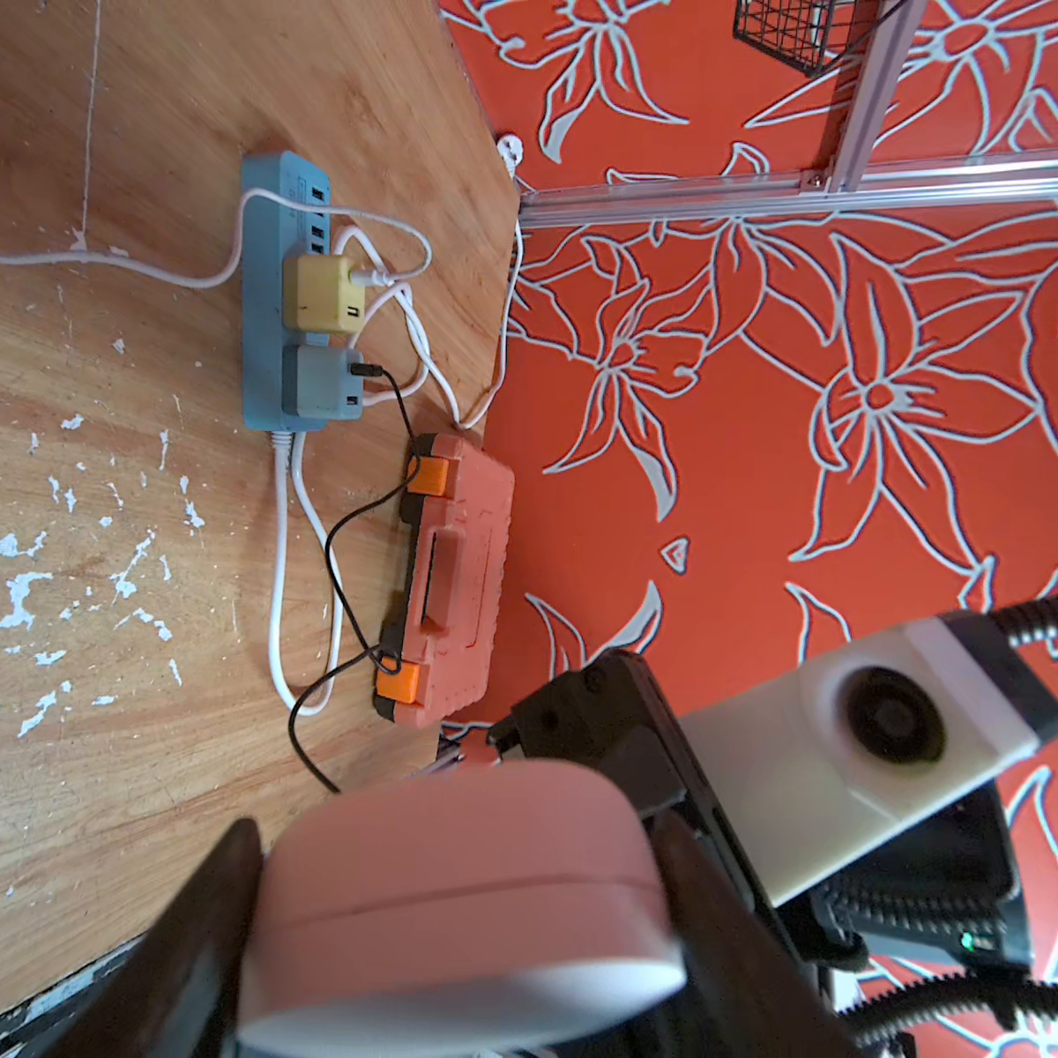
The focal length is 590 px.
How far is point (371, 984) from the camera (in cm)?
6.6
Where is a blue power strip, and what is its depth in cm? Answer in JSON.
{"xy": [281, 233], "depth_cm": 36.0}
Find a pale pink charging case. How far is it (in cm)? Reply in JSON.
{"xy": [458, 923], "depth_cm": 6.7}
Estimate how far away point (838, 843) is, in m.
0.153
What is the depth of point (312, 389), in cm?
36.3
